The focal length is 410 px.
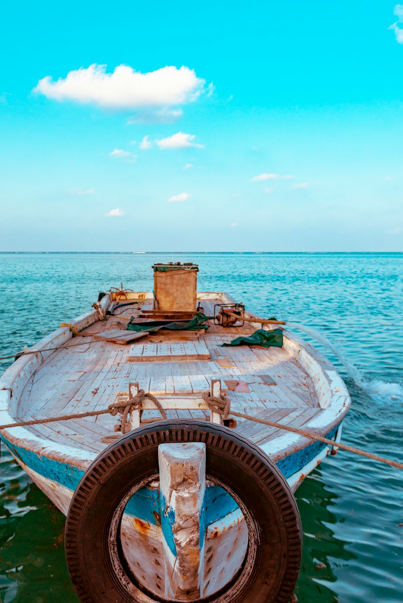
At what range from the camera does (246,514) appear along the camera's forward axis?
2.60m

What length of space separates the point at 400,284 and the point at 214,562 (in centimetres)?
5534

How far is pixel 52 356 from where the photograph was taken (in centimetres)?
783

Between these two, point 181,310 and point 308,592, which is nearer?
point 308,592

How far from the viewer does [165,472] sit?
245 centimetres

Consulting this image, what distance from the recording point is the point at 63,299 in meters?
33.1

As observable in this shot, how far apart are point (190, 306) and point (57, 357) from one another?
369 cm

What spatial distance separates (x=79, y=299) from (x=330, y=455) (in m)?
28.5

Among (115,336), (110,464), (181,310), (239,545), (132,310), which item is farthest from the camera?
(132,310)

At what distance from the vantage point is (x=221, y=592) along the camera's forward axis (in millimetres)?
2683

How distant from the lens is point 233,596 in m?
2.60

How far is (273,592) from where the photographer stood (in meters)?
2.51

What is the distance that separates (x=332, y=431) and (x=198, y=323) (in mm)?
5038

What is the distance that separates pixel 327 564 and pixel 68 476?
131 inches

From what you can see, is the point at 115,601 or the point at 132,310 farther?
the point at 132,310

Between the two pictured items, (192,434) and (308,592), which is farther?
(308,592)

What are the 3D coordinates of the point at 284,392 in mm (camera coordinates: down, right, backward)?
(1365, 1221, -6037)

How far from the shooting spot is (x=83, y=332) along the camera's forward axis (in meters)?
9.76

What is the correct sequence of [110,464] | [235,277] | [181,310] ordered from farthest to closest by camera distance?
[235,277], [181,310], [110,464]

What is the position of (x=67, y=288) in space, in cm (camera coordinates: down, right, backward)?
(-125, -1436, -4259)

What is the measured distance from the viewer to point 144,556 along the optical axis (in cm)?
315

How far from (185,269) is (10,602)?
7362mm

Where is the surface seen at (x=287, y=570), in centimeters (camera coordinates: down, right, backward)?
(172, 54, -249)
